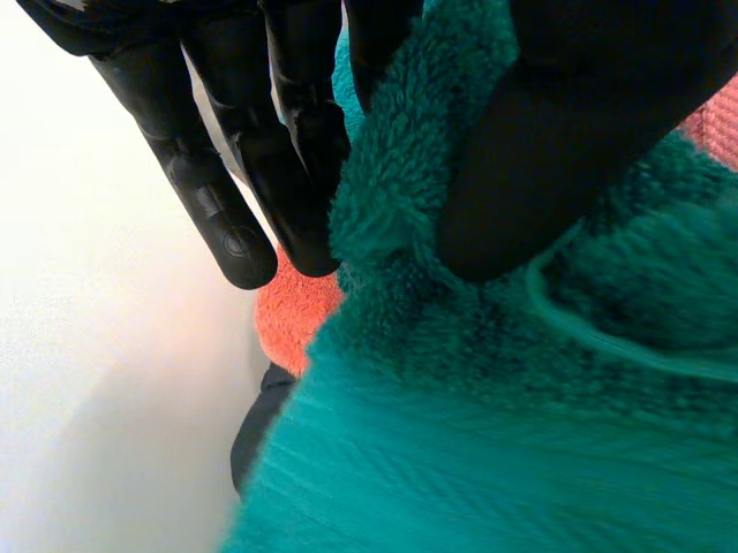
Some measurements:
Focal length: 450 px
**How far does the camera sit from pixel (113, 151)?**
43.0 centimeters.

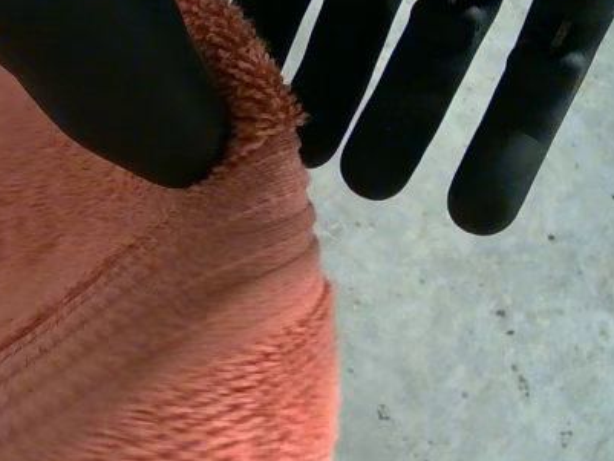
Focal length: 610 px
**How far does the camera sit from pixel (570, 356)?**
70.3 centimeters.

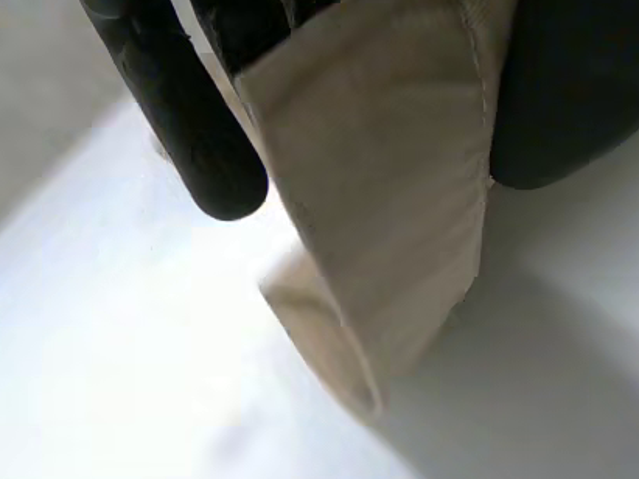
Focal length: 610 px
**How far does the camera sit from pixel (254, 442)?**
28.3 centimeters.

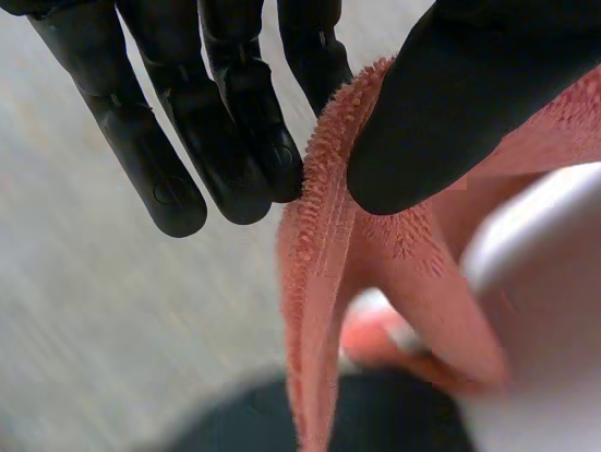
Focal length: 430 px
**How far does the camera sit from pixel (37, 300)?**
52.3 centimeters.

